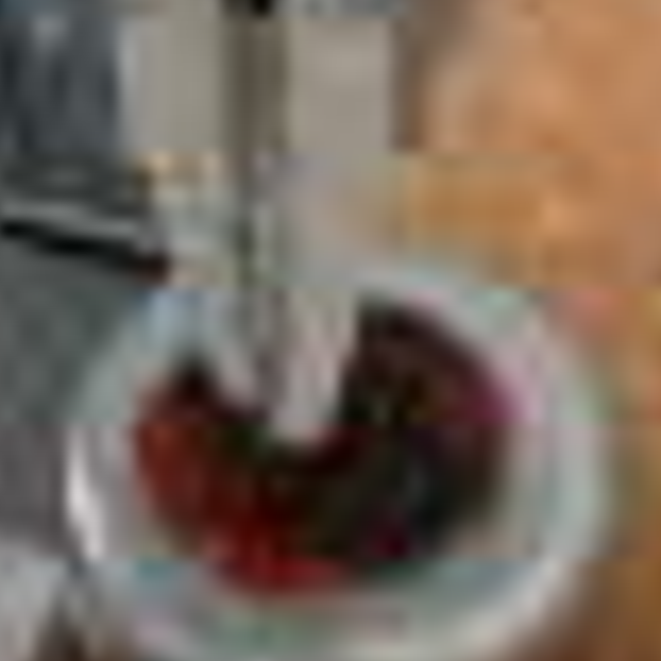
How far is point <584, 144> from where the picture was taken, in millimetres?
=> 291 millimetres.
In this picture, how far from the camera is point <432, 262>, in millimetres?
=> 227 millimetres.
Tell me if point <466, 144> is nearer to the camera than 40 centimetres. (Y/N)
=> Y.
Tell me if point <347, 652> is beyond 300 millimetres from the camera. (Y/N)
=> N.
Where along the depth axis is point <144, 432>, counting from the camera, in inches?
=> 8.3 inches.
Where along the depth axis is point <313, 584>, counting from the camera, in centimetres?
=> 20.1 centimetres.
